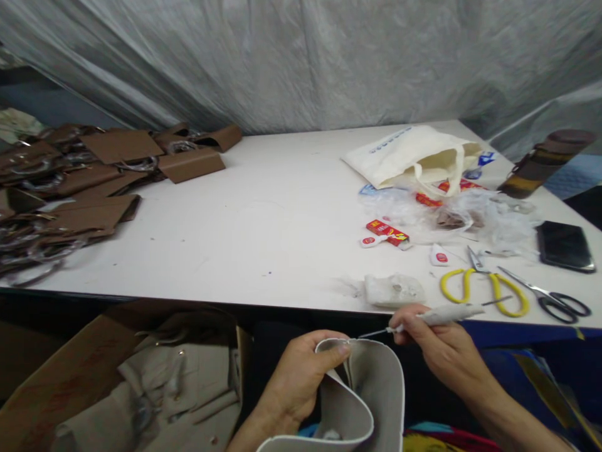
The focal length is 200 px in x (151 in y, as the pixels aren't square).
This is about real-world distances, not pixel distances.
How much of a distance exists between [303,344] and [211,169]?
940mm

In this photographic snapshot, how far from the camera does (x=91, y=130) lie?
3.393ft

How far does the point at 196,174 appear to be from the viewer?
2.948 feet

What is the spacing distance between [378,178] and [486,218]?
32.0cm

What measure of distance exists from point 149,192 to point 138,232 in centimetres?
32.0

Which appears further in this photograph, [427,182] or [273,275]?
[427,182]

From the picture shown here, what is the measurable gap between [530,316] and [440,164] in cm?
63.8

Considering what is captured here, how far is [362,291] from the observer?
14.49 inches

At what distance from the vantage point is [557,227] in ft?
1.336

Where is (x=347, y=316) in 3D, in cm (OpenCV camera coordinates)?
(9.8, 24.8, 40.0)

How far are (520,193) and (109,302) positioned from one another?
1.318m

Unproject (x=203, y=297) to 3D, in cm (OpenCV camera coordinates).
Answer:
(-21.6, 21.1, 46.0)

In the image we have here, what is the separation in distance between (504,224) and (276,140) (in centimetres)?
114.6

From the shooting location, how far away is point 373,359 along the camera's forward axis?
0.270m

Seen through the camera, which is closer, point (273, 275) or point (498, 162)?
point (273, 275)

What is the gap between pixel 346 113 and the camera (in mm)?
1081

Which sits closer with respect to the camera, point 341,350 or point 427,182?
point 341,350

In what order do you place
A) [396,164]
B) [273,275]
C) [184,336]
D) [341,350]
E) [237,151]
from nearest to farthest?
[341,350], [273,275], [396,164], [184,336], [237,151]

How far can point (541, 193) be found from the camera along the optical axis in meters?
0.507

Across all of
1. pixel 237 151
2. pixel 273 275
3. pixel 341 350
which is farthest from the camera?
pixel 237 151

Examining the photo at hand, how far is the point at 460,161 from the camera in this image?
21.50 inches

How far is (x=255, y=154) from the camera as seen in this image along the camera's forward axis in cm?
103.2

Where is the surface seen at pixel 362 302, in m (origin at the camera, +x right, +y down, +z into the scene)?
(0.120, 0.196, 0.372)
